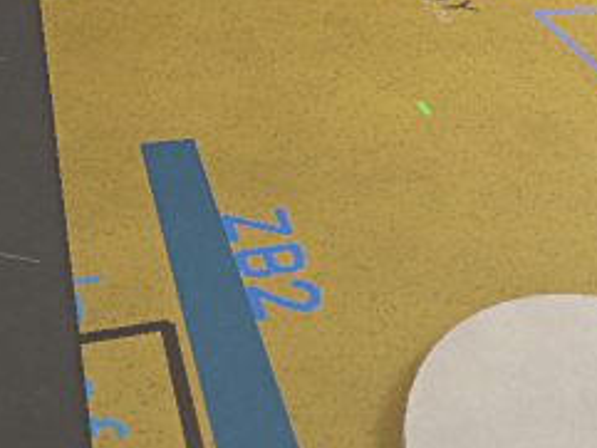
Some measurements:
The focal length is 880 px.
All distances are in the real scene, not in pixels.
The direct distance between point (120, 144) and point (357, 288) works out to 9.7 centimetres.
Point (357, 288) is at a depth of 24.2 centimetres.
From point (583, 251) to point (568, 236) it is 0.7 centimetres.
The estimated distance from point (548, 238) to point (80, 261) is 13.6 centimetres.
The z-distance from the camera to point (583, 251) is 26.1 centimetres.
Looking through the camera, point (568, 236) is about 26.6 centimetres away.
